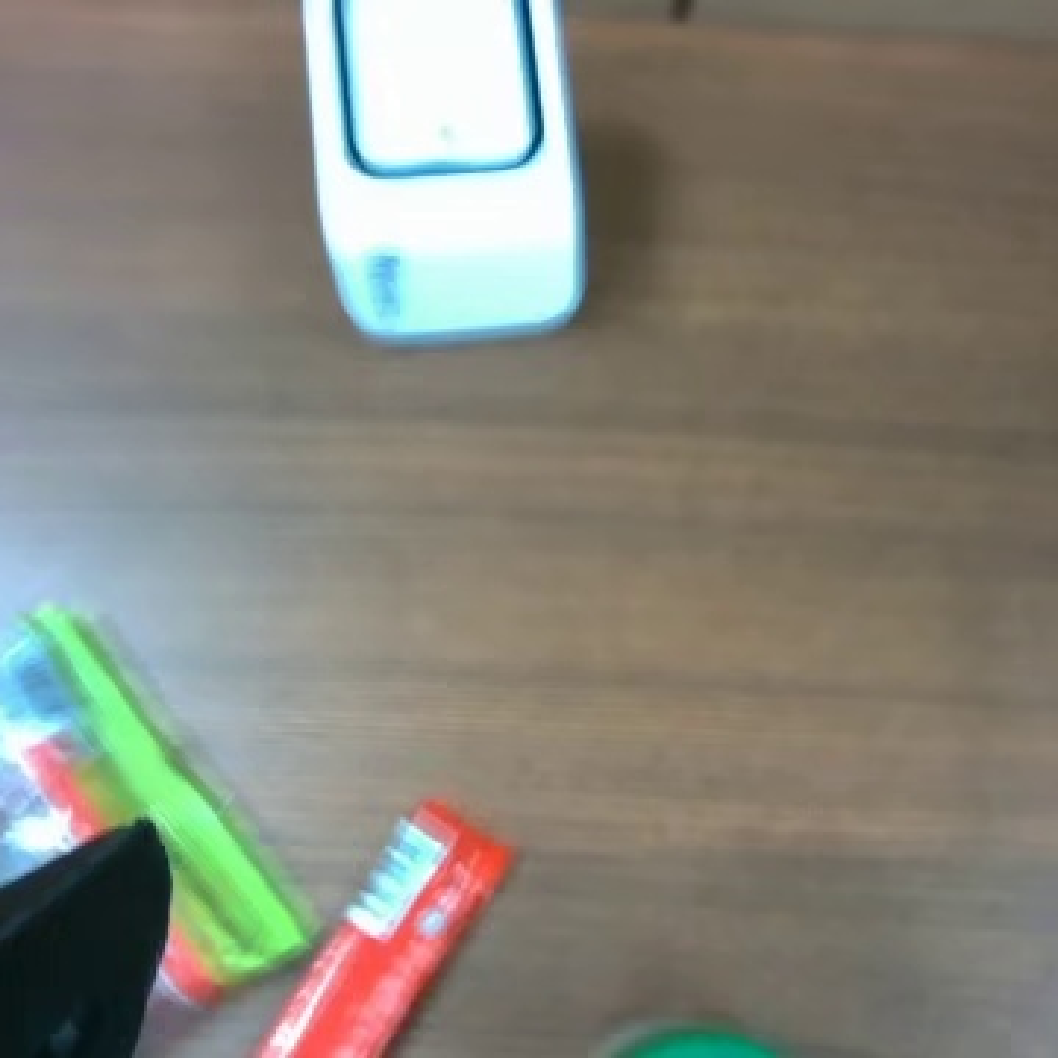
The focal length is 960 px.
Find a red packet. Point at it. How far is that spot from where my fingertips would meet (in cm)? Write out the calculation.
Where the fingertips would meet: pixel (623, 876), depth ≈ 9.5 cm
Red packet: pixel (436, 880), depth ≈ 29.1 cm
Ahead = object depth - fingertip depth = 29.1 - 9.5 = 19.6 cm
Right of the fingertips ≈ -5.8 cm
Down from the fingertips ≈ 7.3 cm
Straight-line distance = √(ahead² + right² + down²) = √(19.6² + (-5.8)² + 7.3²) = 21.7 cm
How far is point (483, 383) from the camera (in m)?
0.375
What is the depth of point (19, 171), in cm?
41.1
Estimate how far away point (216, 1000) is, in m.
0.279
